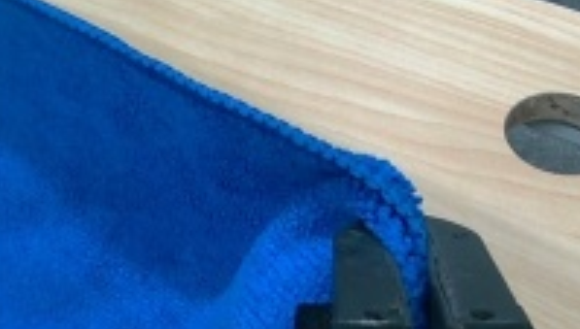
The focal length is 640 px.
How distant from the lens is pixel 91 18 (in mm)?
368

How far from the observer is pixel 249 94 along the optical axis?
0.31 m

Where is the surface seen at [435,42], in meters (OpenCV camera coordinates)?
(0.074, -0.061, 0.322)

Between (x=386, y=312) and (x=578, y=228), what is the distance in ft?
0.63

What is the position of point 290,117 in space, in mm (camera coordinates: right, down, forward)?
(1, -21, 299)

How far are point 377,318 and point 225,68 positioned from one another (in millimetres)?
263

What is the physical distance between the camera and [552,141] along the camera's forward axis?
0.27 metres

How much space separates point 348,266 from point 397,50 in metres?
0.24

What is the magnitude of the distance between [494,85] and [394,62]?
5.0 cm

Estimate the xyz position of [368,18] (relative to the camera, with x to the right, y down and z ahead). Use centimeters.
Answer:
(4.2, -7.6, 34.1)

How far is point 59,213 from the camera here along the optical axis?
206mm

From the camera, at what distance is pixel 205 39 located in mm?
345

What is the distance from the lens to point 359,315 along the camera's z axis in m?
0.08

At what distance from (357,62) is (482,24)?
6.9 centimetres

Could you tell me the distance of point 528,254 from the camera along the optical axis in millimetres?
234

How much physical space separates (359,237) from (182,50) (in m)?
0.25

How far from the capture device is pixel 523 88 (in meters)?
0.29

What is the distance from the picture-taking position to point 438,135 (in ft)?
0.92
